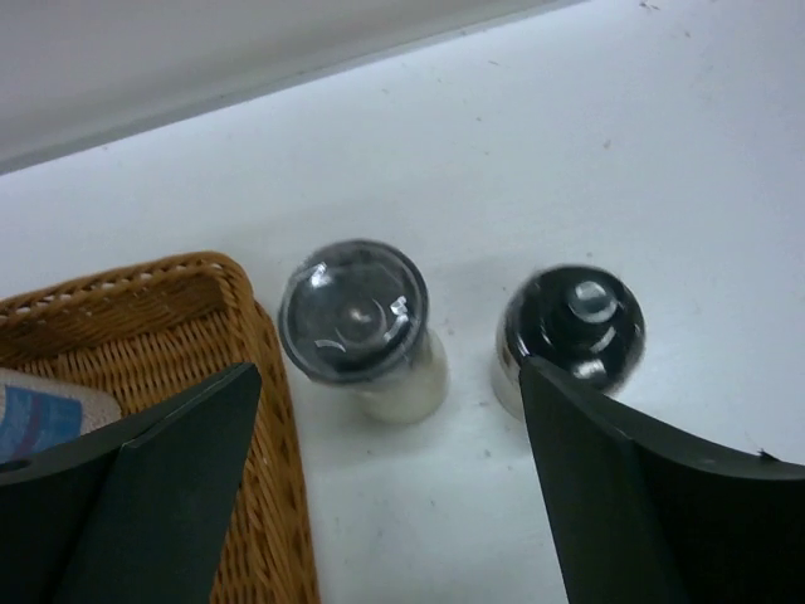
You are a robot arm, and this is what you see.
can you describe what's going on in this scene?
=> two upright containers with dark, shiny tops stand on a white surface. to their left is a brown basket with a pale and blue item inside. the dark gripper fingers reach in from the bottom of the view.
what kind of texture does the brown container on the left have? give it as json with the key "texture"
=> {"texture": "woven"}
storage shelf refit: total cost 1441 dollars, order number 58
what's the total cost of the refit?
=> 1441 dollars
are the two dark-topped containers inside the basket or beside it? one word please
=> beside
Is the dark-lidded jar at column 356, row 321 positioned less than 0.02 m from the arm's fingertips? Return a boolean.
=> False
